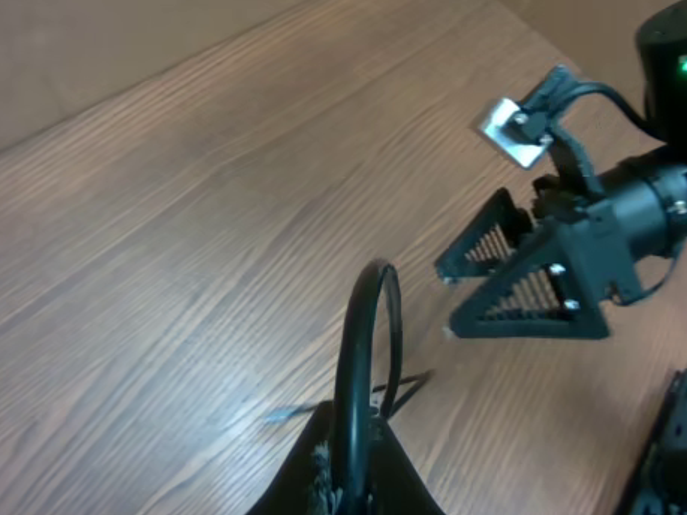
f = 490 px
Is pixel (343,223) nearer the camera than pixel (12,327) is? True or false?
false
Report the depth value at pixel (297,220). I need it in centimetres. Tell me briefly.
Close to 57.9 cm.
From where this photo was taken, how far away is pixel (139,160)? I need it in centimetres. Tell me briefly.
Estimated at 56.1 cm.
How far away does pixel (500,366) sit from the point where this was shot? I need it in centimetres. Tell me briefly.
Close to 56.5 cm.
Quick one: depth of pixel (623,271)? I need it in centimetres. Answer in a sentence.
I'd estimate 25.8 cm.
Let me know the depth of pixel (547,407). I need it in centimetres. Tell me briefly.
55.6 cm or so.
